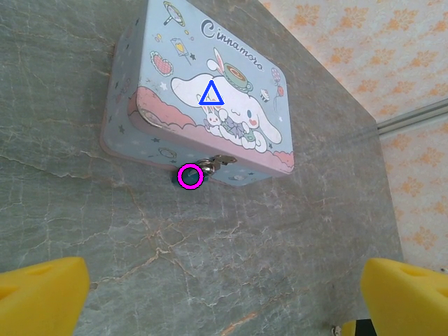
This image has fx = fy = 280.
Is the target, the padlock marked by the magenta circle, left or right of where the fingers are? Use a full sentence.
For alignment with the padlock marked by the magenta circle, the direction of travel is left.
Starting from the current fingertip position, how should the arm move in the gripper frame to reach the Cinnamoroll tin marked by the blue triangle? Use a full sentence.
Expressed in the hand's own frame, the displacement to the Cinnamoroll tin marked by the blue triangle is 0.5 inches to the left, 1.2 inches up and 6.3 inches forward.
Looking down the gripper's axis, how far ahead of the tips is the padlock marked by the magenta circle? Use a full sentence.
Along where the gripper points, the separation between its tips and the padlock marked by the magenta circle is 6.0 inches.
